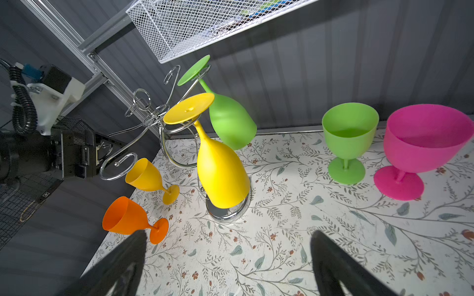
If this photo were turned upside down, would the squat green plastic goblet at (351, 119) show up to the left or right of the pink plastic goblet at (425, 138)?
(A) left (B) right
B
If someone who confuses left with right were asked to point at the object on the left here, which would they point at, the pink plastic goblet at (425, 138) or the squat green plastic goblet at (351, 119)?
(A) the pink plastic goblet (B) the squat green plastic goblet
A
